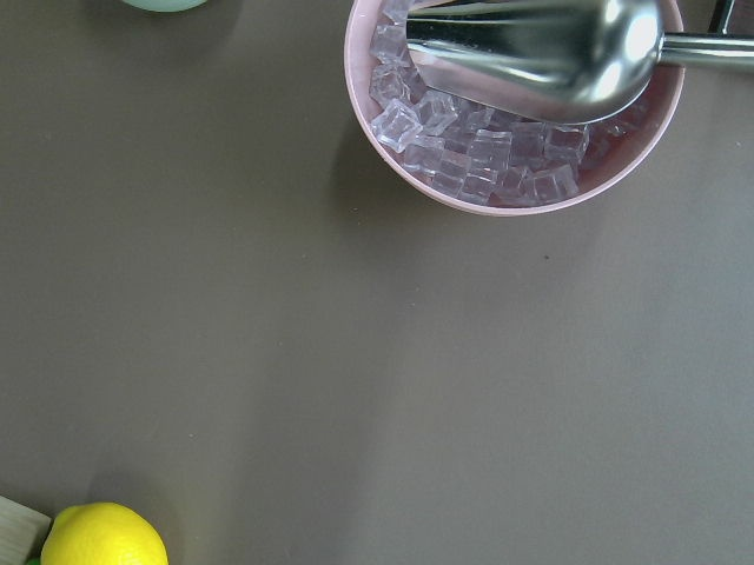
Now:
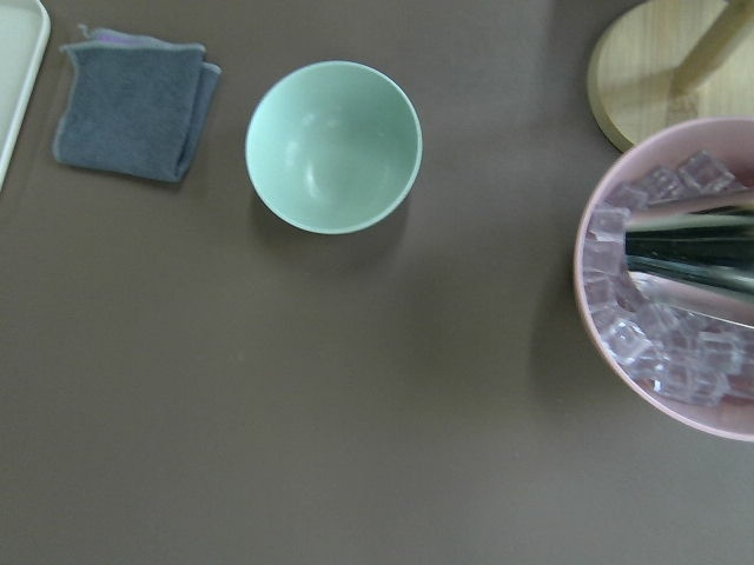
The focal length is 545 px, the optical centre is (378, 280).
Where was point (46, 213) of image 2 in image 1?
out of view
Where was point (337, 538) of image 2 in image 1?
[116, 320]
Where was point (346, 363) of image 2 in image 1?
[153, 153]
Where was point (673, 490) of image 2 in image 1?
[449, 306]
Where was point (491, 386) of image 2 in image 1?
[292, 190]
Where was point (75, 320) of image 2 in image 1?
out of view
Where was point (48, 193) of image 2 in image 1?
out of view
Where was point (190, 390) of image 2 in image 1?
out of view
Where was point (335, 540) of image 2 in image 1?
[113, 322]
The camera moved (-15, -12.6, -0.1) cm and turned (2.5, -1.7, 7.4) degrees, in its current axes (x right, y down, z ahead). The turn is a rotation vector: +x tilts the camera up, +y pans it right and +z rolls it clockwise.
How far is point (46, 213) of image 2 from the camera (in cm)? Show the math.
In image 1: out of view, so can't triangulate
Depth by eye ≈ 48.9 cm
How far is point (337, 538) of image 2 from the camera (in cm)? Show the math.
In image 1: (116, 320)
Lens distortion: small
Corrected for the turn = (116, 320) rotated by (-2.5, 1.7, -7.4) degrees = (143, 375)
Shift in x = 143 - 337 = -194 px
Pixels from centre = 143 - 378 = -235 px
Depth = (focal length · move right - pixels from centre · move ahead) / shift = (545 · (-15) - (-235) · (-0.1)) / (-194) = (-8175 - 23.5) / (-194) = -8198.5 / (-194) = 42.3 cm
